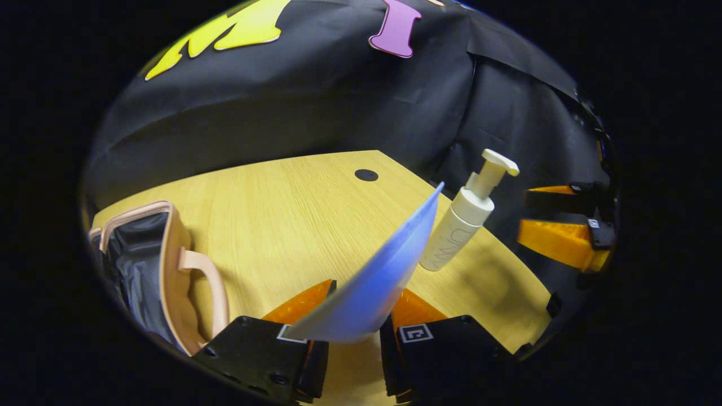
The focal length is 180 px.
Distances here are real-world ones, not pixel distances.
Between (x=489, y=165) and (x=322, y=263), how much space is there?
0.213m

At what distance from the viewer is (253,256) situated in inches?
7.13

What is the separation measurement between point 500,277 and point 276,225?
15.01 inches

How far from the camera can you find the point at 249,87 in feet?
0.721

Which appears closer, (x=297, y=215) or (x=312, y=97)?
(x=297, y=215)

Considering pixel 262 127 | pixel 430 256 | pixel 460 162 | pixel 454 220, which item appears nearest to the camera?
pixel 454 220

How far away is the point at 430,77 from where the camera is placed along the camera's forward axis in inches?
15.24

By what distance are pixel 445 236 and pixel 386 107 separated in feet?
1.347

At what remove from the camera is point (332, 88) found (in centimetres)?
31.6

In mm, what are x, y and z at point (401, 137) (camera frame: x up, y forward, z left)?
(241, 518, -132)

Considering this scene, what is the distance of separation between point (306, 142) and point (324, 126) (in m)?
0.063

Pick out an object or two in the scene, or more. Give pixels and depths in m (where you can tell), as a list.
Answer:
- pink suitcase (152,265)
- wooden table (282,214): 0.246 m
- white pump bottle (458,228): 0.167 m

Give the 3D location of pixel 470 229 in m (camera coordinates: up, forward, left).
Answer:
(-0.030, 0.161, -0.116)

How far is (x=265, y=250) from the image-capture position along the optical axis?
0.192 meters

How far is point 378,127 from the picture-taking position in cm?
45.4

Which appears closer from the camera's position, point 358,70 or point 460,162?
point 358,70

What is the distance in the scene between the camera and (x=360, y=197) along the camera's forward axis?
315 mm

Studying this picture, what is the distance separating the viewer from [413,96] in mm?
422
